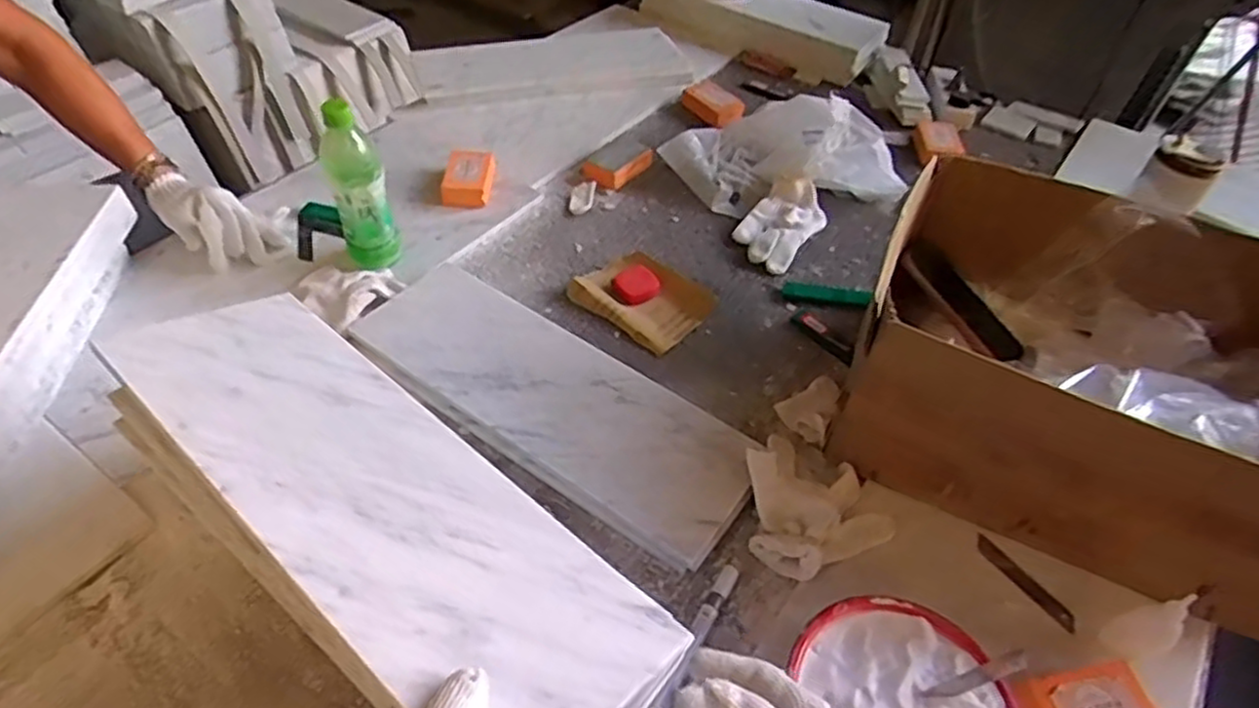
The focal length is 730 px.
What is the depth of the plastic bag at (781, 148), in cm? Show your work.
Edge pixels: (665, 162), (887, 145)
Actual size ~ 32.7 cm
Size in the image = sqrt((887 - 665)**2 + (162 - 145)**2) = 223 px
Distance from the camera = focal length * actual size / size in the image = 730 * 32.7 / 223 = 107.0 cm
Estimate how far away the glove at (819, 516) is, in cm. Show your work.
Edge pixels: (752, 535), (893, 535)
Actual size ~ 13.3 cm
Size in the image = 893 - 752 = 141 px
Distance from the camera = focal length * actual size / size in the image = 730 * 13.3 / 141 = 68.9 cm
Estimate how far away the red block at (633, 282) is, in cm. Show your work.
Edge pixels: (617, 299), (657, 276)
Actual size ~ 5.7 cm
Size in the image = sqrt((657 - 617)**2 + (299 - 276)**2) = 46 px
Distance from the camera = focal length * actual size / size in the image = 730 * 5.7 / 46 = 90.5 cm
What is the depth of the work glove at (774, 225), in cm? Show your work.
Edge pixels: (815, 185), (749, 261)
Actual size ~ 13.7 cm
Size in the image = sqrt((815 - 749)**2 + (261 - 185)**2) = 101 px
Distance from the camera = focal length * actual size / size in the image = 730 * 13.7 / 101 = 99.0 cm
